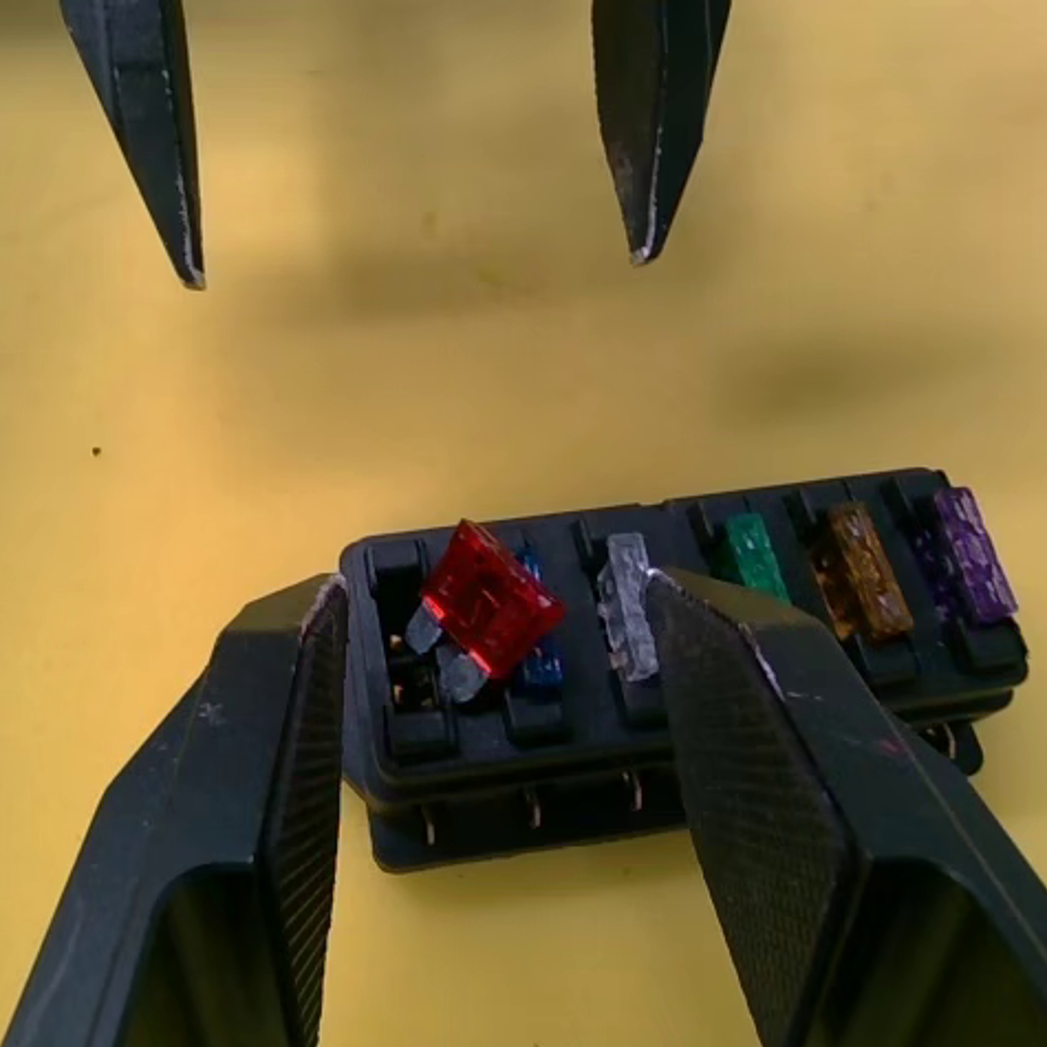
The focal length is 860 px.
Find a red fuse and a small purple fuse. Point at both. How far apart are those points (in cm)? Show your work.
Red fuse: at (481, 596), depth ≈ 11.7 cm
Small purple fuse: at (981, 578), depth ≈ 12.3 cm
Offset across the image ≈ 7.3 cm
Depth offset = 12.3 − 11.7 = 0.6 cm
Total distance = √(offset across the image² + depth offset²) = √(7.3² + 0.6²) = 7.3 cm
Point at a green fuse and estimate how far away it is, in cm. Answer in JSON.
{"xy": [746, 560], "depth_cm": 12.7}
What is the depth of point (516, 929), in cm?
12.5
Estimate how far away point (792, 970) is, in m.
0.065
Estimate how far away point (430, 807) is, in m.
0.125
